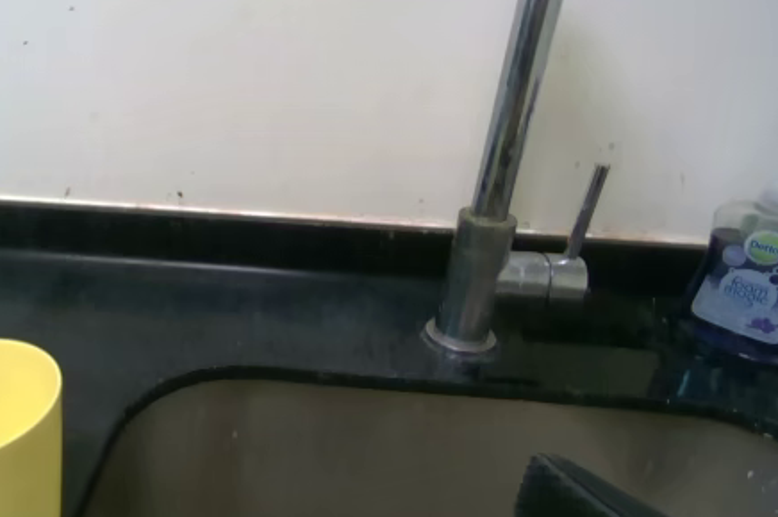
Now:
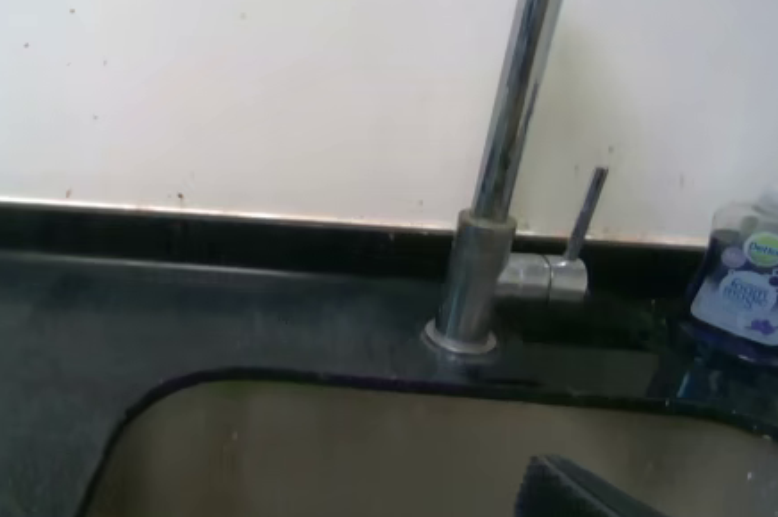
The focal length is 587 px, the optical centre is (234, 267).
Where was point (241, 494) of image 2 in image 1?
[241, 493]
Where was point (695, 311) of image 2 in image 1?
[695, 309]
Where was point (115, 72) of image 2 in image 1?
[114, 70]
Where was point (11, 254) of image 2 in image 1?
[10, 252]
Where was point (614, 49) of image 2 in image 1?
[615, 46]
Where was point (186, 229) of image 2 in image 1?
[186, 227]
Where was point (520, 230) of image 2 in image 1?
[520, 229]
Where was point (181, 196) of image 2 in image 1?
[180, 195]
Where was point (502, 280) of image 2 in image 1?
[502, 279]
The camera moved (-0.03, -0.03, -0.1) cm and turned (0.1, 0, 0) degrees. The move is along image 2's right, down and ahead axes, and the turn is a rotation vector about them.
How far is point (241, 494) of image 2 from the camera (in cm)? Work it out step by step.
Same point in image 1: (241, 493)
Lens distortion: small
Without the rotation = (241, 493) rotated by (-0.1, 0, 0) degrees = (241, 494)
Shift in x = 241 - 241 = 0 px, too small to triangulate
Depth by eye ≈ 35.5 cm
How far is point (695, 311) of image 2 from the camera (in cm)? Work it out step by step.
Same point in image 1: (695, 309)
Lens distortion: small
Without the rotation = (695, 309) rotated by (-0.1, 0, 0) degrees = (695, 310)
Shift in y = 310 - 311 = -1 px, too small to triangulate
Depth by eye ≈ 42.8 cm
